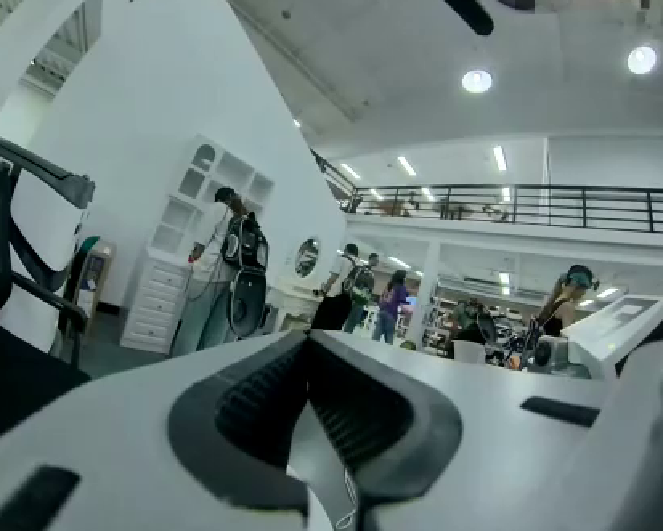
Q1. Next: depth of point [323, 188] minus depth of point [273, 188]. Give it in cm. Leave out the unit.
A1. 83

Q2. How far is point [362, 69] away from point [323, 188]? Give it in cm. Leave out the unit.
A2. 385

Q3. please estimate depth for point [154, 172]
Give it in cm. Leave out the unit.
A3. 170

Q4. Of the two, point [362, 69] and point [140, 358], which is closest to the camera?
A4. point [140, 358]

Q5. distance point [244, 60] and point [154, 172]
Give it in cm. Leave out the unit.
A5. 166

Q6. depth of point [244, 60]
Give it in cm. Leave out the unit.
A6. 197

Q7. Guess how far point [307, 4] is from the lens. Give it in cm. Leave out the unit.
A7. 308

